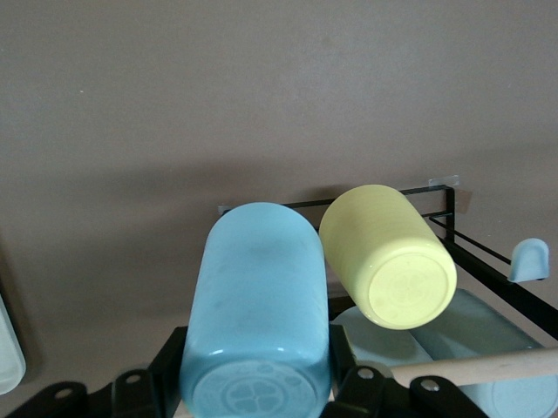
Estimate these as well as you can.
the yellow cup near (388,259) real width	59 millimetres
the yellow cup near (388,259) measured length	97 millimetres
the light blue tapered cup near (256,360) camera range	116 millimetres
